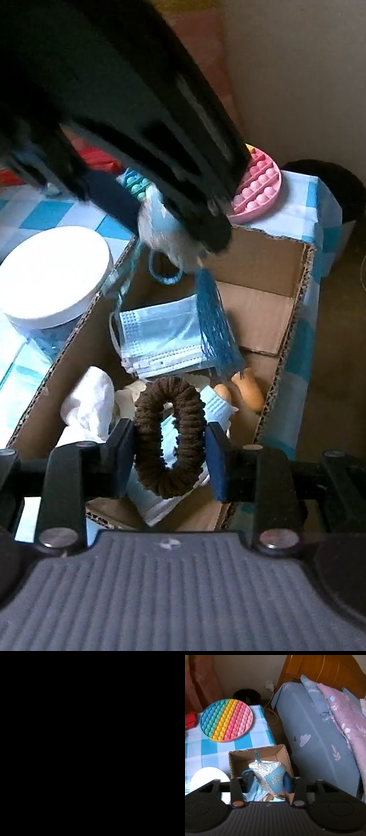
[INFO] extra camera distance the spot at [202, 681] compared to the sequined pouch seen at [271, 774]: 0.329 m
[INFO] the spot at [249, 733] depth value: 0.327 m
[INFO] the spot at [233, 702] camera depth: 0.358 m
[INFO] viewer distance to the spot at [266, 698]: 1.136 m
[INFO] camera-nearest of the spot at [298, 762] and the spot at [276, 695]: the spot at [298, 762]
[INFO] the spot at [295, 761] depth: 0.796 m
